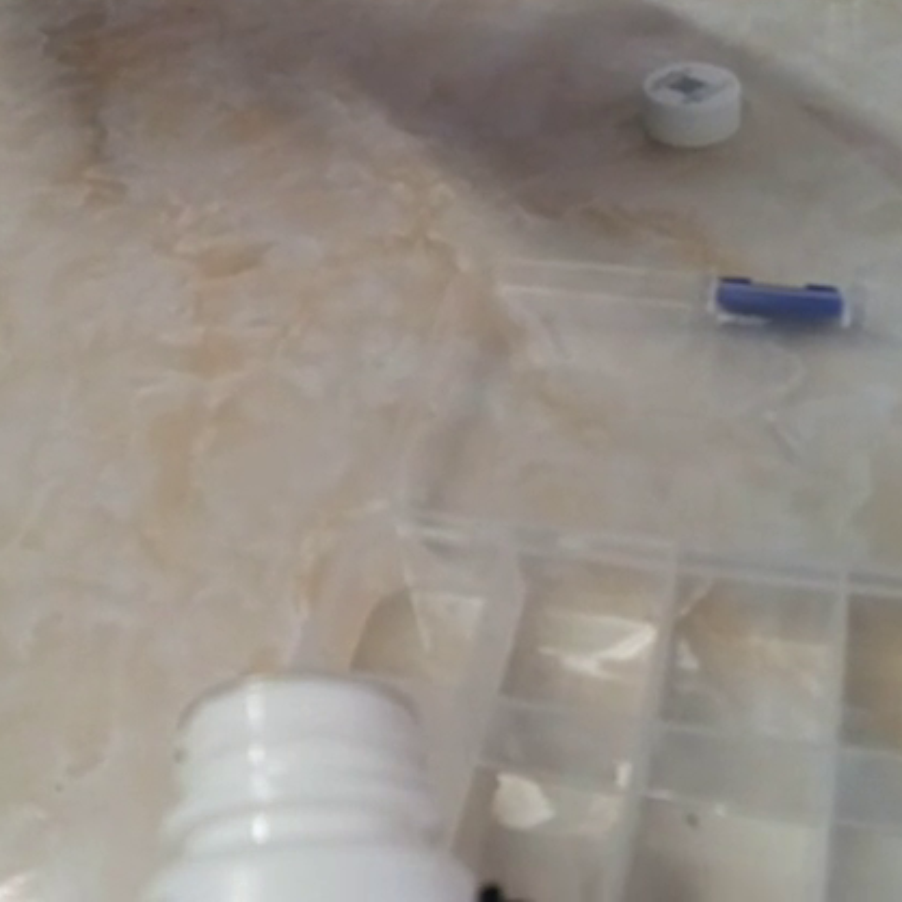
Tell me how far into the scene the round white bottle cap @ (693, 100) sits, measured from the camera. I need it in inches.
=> 10.3 inches
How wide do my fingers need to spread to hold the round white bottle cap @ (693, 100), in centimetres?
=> 2.4 centimetres
